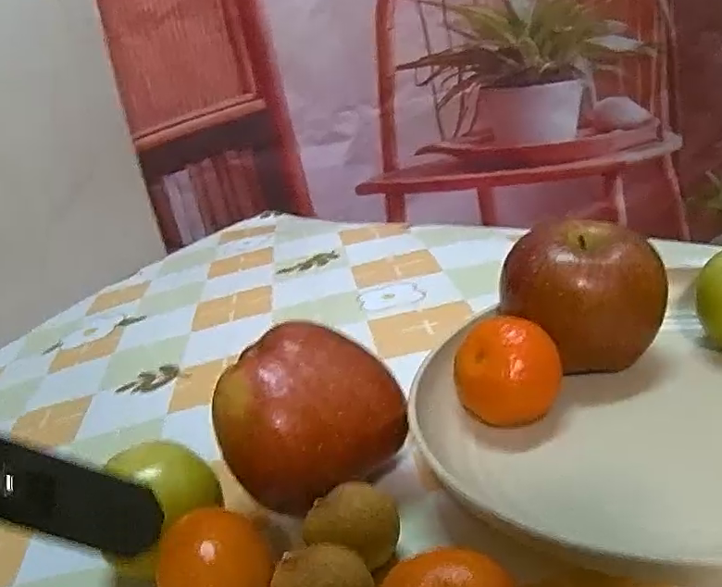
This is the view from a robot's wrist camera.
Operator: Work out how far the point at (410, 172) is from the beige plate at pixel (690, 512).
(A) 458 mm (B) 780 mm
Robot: B
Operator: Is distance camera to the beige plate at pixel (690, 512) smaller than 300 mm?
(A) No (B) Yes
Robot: B
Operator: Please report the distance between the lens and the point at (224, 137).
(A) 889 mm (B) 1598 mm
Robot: A
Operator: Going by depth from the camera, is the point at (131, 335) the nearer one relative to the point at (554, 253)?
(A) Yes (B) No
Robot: B
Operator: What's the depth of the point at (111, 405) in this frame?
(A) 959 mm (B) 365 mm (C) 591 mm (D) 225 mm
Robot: B
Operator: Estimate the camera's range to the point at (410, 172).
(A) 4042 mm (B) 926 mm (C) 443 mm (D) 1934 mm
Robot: B
